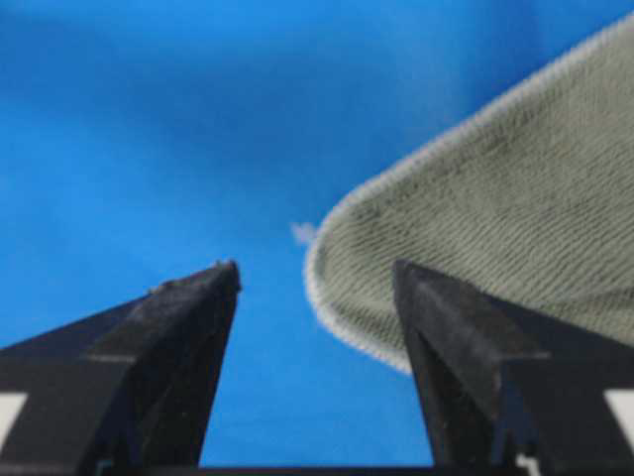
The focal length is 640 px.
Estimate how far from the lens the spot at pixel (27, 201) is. 25.1 centimeters
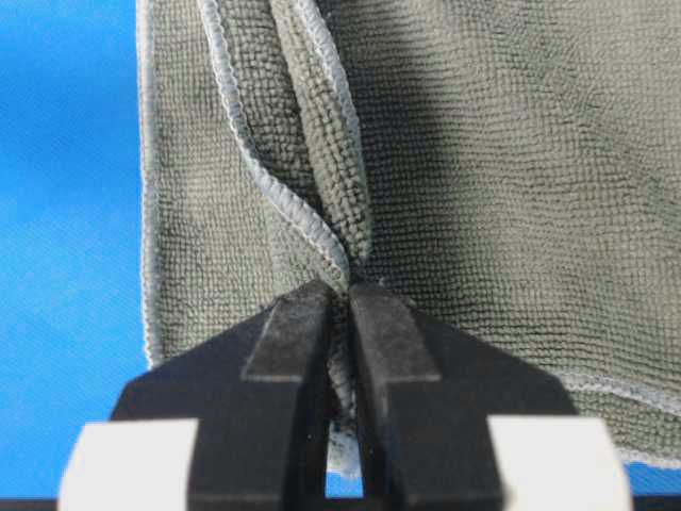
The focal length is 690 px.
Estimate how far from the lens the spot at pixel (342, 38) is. 19.0 centimeters
